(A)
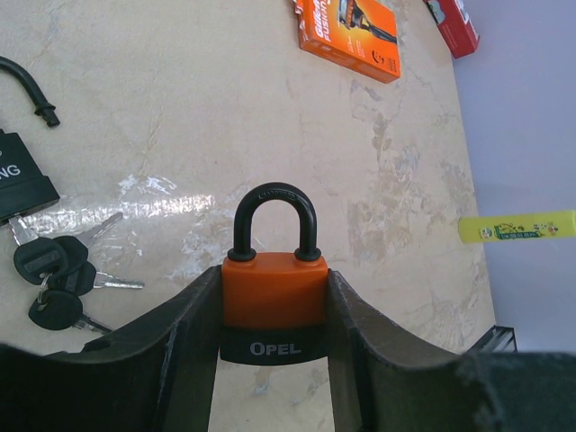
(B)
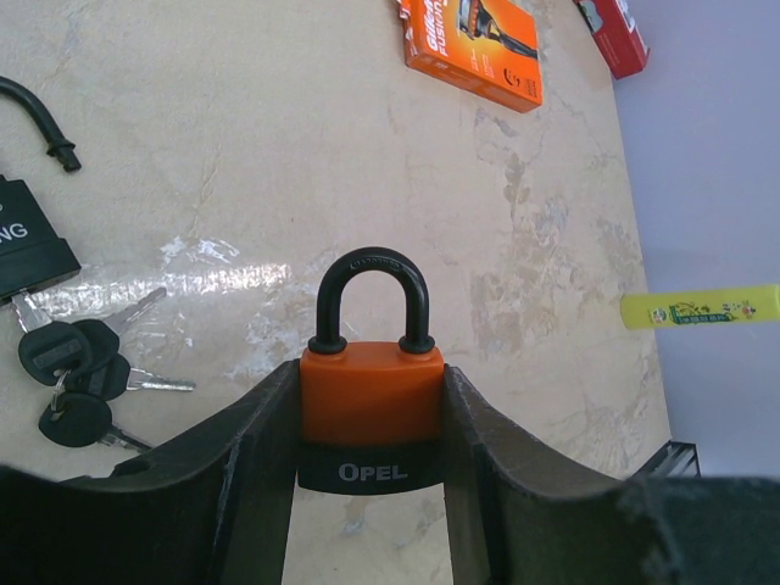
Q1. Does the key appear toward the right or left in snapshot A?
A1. left

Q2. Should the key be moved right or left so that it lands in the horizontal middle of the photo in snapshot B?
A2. right

